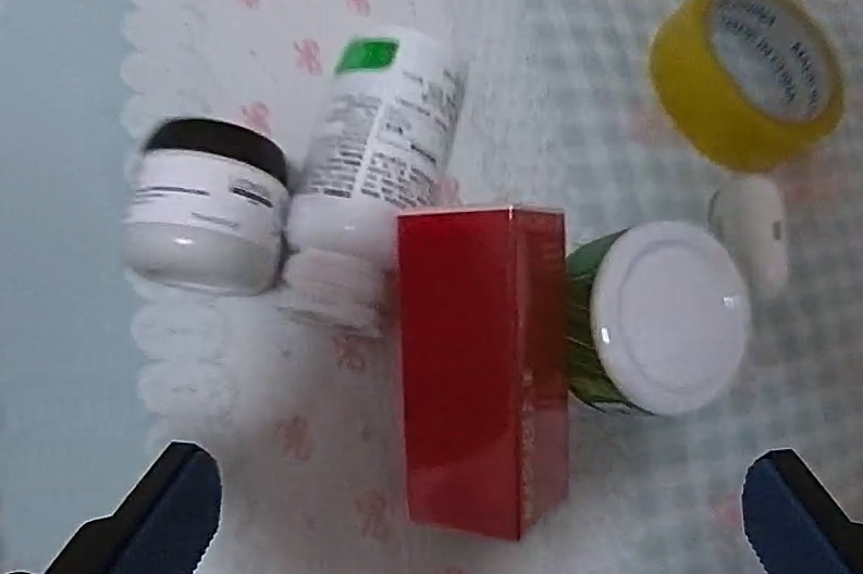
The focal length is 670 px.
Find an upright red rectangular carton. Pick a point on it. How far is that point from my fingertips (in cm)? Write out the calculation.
Where the fingertips would meet: at (484, 454), depth ≈ 13.1 cm
Upright red rectangular carton: at (485, 363), depth ≈ 18.5 cm
Ahead = object depth - fingertip depth = 18.5 - 13.1 = 5.4 cm
Right of the fingertips ≈ 0.0 cm
Down from the fingertips ≈ -1.2 cm
Total distance = sqrt(ahead^2 + right^2 + down^2) = sqrt(5.4^2 + 0.0^2 + (-1.2)^2) = 5.5 cm
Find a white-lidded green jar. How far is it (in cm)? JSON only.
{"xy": [665, 316], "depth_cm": 22.2}
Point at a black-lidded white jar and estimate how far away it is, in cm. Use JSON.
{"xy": [207, 208], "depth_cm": 19.1}
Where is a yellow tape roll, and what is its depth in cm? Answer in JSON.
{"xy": [750, 71], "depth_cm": 29.8}
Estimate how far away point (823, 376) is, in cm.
28.9
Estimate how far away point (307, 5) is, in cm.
25.5
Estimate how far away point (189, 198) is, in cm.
18.9
